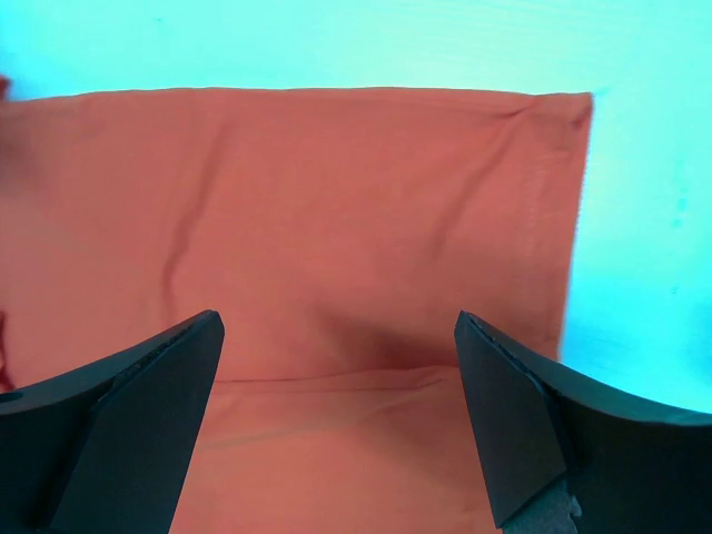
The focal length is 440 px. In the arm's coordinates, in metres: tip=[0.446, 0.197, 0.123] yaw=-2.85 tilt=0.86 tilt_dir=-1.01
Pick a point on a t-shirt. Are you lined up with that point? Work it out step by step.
T-shirt: pixel (334, 223)
Going straight down, the gripper lands at: (398, 291)
Offset right in the picture ≈ -0.038 m
Offset up in the picture ≈ 0.039 m
Picture right, in the arm's axes = (cos(yaw), sin(yaw)) = (cos(-2.85), sin(-2.85)) = (-0.958, -0.287)
Picture up, in the arm's axes = (-sin(yaw), cos(yaw)) = (0.287, -0.958)
Move = offset right × picture right + offset up × picture up = -0.038 × (-0.958, -0.287) + 0.039 × (0.287, -0.958) = (0.048, -0.026) m
Goal = tip + move = (0.446, 0.197) + (0.048, -0.026) = (0.494, 0.171) m
Distance to move = √(0.048² + (-0.026)²) = 0.055 m
Lined up (within 0.02 m)? 0.055 ≥ 0.02, so no
